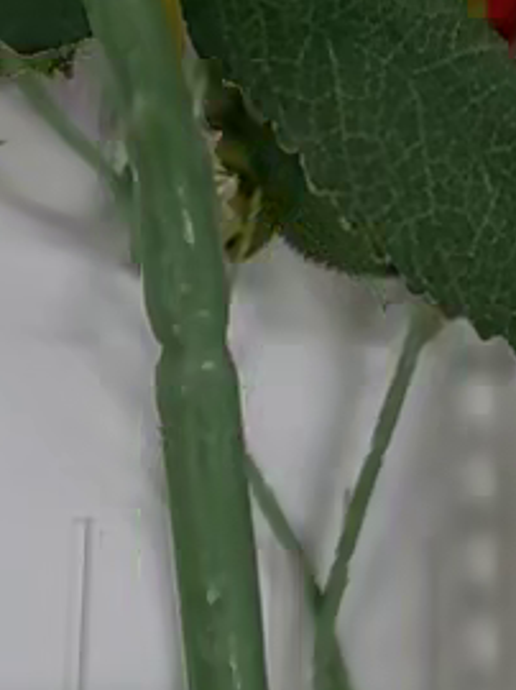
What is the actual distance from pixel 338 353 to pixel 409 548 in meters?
0.06

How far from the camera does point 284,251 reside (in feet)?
1.04

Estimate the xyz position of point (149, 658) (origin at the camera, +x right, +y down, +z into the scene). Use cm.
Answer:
(-3.1, 9.1, 28.7)

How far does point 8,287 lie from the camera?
0.30 meters

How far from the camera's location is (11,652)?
11.08 inches

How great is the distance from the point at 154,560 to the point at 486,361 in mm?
120

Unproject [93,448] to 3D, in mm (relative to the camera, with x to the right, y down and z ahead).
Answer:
(-49, 31, 298)

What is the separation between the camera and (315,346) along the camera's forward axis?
315mm

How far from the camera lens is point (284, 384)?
0.31 meters

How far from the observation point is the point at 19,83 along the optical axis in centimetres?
31.3

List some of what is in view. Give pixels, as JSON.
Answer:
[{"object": "held rose stem", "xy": [177, 307]}]

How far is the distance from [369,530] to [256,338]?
6.8 centimetres

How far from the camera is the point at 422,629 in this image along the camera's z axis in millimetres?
298

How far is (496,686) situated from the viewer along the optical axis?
29.5 centimetres
